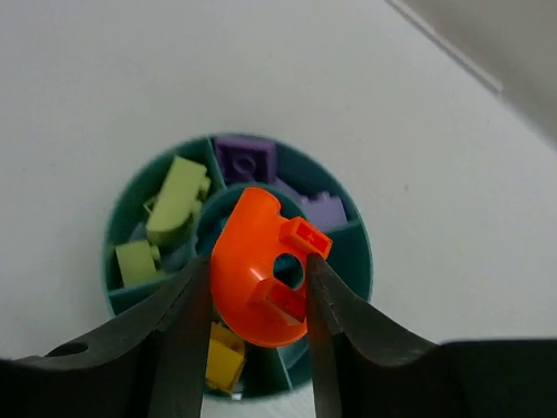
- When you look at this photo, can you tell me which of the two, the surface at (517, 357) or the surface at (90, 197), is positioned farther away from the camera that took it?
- The surface at (90, 197)
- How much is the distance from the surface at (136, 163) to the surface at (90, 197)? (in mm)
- 43 mm
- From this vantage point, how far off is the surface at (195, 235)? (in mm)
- 210 mm
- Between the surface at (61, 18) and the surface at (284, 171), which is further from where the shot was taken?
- The surface at (61, 18)
